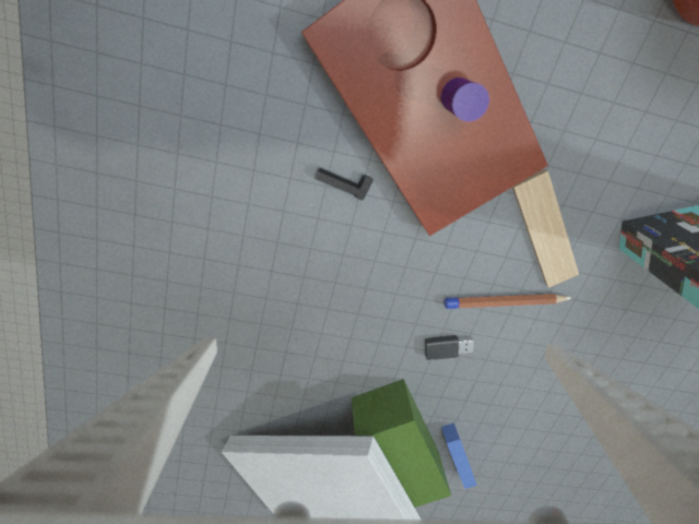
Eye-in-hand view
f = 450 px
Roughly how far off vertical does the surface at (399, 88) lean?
90°
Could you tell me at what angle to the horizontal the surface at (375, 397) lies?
90°
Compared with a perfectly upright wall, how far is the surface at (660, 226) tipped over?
0°
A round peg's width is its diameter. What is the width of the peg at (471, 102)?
0.019 m
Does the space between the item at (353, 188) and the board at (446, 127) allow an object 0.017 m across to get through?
No
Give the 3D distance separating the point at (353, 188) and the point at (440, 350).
0.150 m
